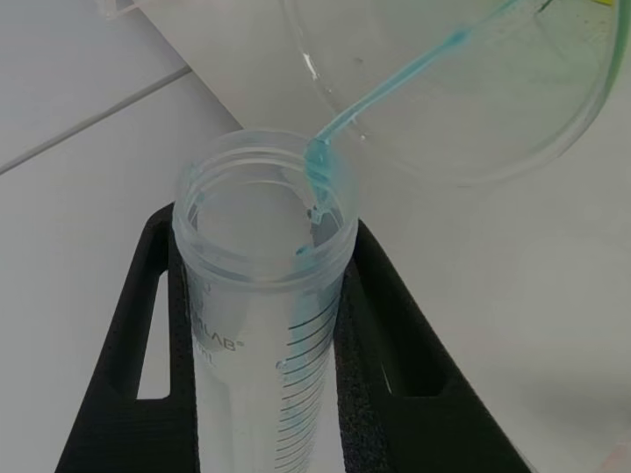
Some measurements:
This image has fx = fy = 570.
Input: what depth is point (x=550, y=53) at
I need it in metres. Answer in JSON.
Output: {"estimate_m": 0.231}
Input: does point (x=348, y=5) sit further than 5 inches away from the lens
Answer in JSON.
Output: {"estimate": true}
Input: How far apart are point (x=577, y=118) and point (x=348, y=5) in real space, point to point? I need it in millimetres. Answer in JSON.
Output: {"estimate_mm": 110}
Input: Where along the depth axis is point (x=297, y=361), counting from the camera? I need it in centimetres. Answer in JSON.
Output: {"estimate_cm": 11.8}
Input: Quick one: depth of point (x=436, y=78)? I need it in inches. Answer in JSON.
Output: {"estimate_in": 11.1}
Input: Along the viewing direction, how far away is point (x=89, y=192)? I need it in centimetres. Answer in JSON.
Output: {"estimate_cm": 36.3}
